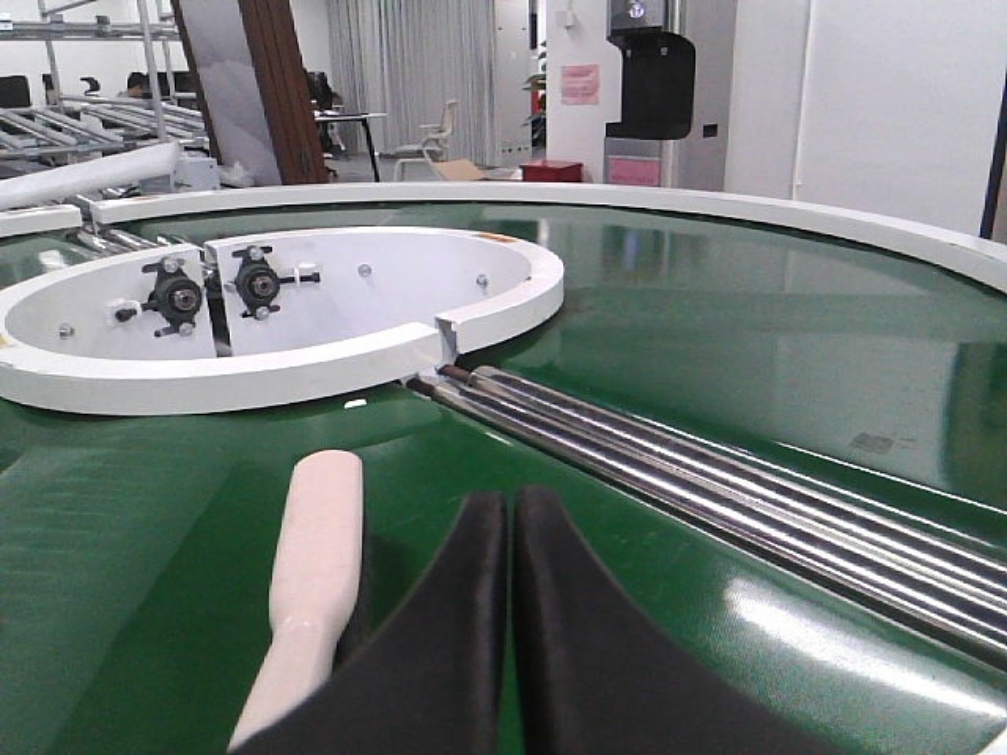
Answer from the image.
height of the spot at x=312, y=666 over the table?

2.6 inches

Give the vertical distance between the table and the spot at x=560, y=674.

7.8 inches

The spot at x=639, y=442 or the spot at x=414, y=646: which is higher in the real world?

the spot at x=414, y=646

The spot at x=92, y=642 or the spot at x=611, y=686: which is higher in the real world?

the spot at x=611, y=686

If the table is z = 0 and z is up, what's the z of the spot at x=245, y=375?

1.3 inches

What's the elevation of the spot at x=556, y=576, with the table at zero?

7.6 inches

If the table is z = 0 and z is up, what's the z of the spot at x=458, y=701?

7.8 inches

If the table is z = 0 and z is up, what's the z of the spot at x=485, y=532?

7.6 inches

